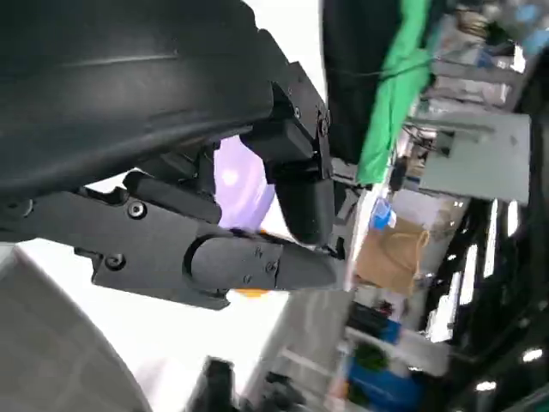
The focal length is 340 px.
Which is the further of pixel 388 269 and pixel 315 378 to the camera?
pixel 315 378

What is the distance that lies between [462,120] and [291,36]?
121.0cm

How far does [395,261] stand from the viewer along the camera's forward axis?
4.517 feet

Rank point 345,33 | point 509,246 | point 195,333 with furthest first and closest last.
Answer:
point 509,246
point 345,33
point 195,333

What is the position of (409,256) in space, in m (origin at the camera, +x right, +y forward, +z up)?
(0.527, 1.363, -0.198)

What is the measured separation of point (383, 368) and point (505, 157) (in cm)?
536.9

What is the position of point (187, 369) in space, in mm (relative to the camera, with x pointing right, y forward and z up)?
(-119, 436, -211)

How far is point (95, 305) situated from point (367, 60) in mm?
712

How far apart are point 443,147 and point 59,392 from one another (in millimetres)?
1688

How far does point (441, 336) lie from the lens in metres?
5.584

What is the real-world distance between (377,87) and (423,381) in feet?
19.747

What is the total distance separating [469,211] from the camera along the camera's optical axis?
5.839 meters

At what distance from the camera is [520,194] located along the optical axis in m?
1.162

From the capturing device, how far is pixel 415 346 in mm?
5633

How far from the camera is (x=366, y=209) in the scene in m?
1.194

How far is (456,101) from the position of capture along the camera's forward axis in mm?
5256

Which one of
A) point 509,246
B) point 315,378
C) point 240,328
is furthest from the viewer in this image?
point 509,246

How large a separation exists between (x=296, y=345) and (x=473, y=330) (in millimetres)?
3118

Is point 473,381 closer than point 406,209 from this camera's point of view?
Yes

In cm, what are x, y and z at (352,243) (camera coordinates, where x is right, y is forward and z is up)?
(27.3, 125.0, -13.3)

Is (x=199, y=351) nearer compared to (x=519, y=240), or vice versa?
(x=199, y=351)

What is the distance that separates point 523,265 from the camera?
170.71 inches

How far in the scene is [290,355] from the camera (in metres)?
3.554
